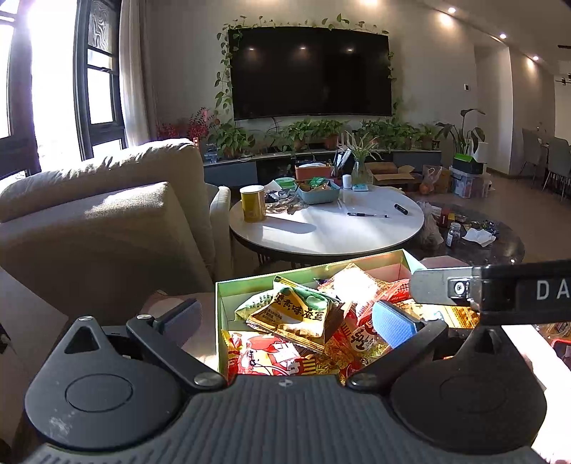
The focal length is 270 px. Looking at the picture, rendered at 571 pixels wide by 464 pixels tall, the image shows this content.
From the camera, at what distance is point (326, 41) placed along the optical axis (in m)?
1.999

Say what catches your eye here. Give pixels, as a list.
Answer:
- green box (223,310)

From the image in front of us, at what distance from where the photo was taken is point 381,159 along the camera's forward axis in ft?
7.895

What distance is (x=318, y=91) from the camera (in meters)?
2.226

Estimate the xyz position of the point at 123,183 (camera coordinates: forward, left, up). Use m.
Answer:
(0.439, 0.309, 0.106)

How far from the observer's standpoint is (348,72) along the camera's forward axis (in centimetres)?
217.1

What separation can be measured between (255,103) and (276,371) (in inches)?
95.13

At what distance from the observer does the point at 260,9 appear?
1787 mm

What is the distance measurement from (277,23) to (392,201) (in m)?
2.082

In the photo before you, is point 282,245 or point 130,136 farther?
point 130,136

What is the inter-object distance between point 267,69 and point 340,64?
0.698 metres

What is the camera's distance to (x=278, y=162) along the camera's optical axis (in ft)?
7.614

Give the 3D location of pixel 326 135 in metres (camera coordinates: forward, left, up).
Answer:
(2.345, -0.389, 0.958)

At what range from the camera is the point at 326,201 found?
1.060 m

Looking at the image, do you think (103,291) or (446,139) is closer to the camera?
(103,291)

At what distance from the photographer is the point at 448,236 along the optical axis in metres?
0.838

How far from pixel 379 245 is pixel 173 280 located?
1.789 ft

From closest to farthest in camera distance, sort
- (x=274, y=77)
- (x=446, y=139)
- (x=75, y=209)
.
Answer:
1. (x=75, y=209)
2. (x=274, y=77)
3. (x=446, y=139)
